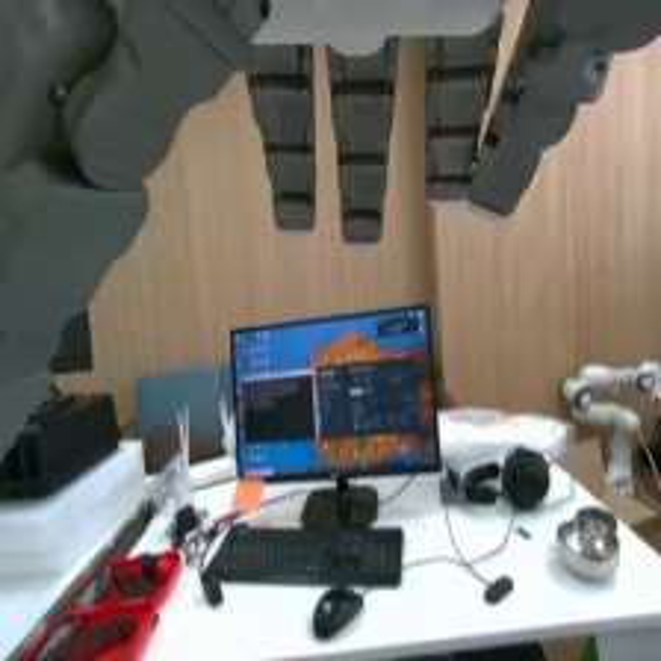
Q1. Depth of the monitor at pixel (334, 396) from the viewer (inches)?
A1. 42.0 inches

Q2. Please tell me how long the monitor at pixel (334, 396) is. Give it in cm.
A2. 52.9 centimeters

